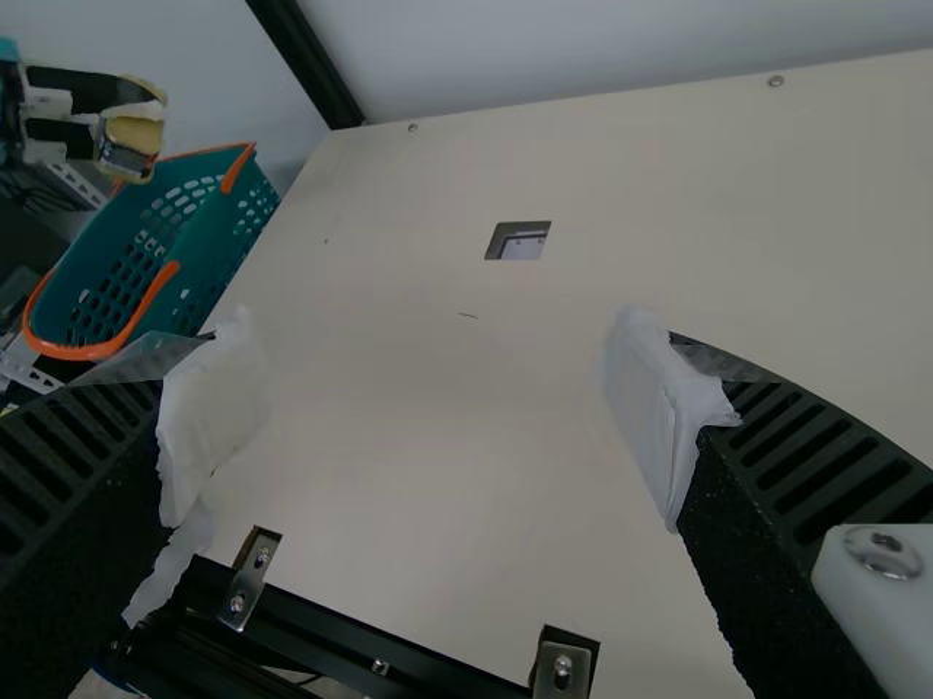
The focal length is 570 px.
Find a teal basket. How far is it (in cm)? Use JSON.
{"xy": [147, 248], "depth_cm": 89.9}
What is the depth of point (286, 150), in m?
0.97
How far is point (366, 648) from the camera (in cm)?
41.5
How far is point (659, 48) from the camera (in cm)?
62.0
